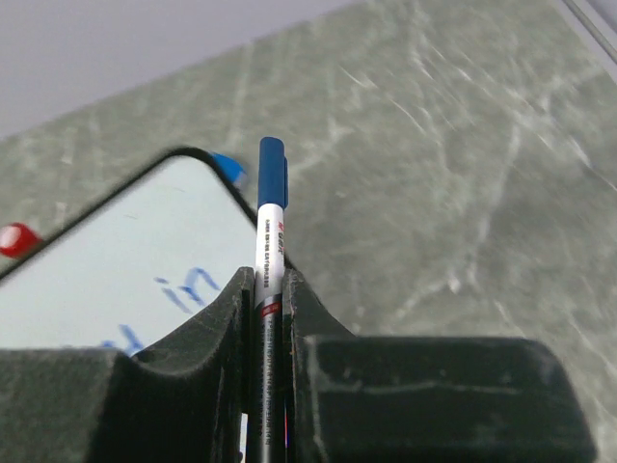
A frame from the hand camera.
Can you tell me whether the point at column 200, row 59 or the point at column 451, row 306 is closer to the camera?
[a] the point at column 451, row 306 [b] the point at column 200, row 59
a
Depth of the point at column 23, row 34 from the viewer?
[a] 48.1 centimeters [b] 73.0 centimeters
a
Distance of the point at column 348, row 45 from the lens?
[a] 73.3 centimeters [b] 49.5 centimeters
b
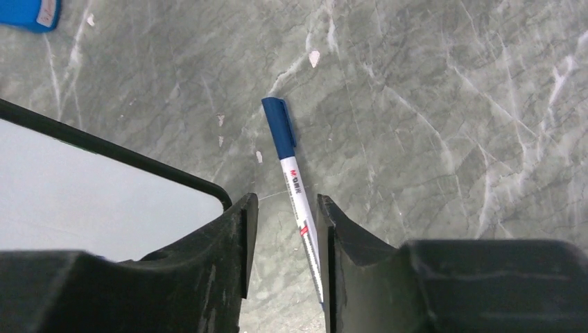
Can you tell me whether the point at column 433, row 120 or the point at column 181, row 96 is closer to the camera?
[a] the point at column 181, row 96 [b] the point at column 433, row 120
b
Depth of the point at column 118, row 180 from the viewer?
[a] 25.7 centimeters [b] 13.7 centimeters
b
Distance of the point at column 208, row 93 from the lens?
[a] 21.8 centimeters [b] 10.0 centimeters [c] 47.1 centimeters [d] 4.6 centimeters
a
